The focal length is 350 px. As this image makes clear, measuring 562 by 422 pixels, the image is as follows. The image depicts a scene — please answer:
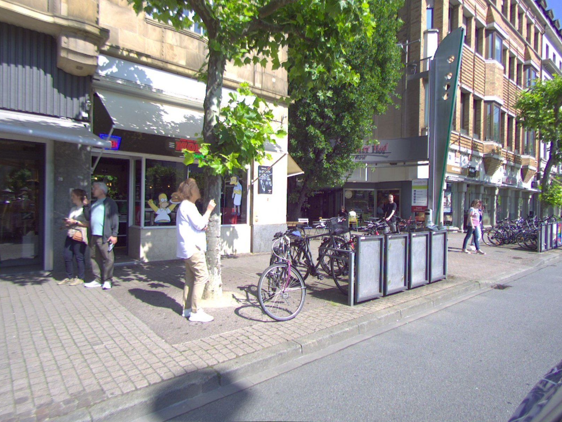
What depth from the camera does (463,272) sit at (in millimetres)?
8174

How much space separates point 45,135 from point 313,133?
28.4ft

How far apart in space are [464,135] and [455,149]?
118 centimetres

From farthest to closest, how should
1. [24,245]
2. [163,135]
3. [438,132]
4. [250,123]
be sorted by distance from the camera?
[438,132] → [24,245] → [163,135] → [250,123]

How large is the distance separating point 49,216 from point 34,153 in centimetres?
143

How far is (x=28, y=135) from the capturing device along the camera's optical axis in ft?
15.0

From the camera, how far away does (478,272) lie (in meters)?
8.24

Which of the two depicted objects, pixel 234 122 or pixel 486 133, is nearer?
pixel 234 122

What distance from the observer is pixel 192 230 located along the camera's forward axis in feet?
14.3

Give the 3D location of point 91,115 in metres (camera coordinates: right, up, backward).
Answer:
(-3.79, 1.84, -6.87)

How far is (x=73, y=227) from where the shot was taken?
18.1 ft

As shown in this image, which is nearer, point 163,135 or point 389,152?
point 163,135

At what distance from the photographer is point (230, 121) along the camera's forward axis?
4565 mm

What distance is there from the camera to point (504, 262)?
978cm

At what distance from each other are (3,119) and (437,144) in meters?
15.8

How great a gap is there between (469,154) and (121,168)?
19.3 m

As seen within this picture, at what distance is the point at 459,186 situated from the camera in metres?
18.7

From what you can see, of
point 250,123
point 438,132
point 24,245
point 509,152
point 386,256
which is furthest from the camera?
point 509,152

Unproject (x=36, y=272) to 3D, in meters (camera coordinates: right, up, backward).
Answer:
(-4.43, -1.06, -6.23)

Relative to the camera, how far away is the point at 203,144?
4.87m

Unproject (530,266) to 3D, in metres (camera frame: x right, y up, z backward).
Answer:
(6.65, -1.42, -9.49)

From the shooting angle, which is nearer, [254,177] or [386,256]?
[386,256]

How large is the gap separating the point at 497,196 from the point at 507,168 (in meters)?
2.44
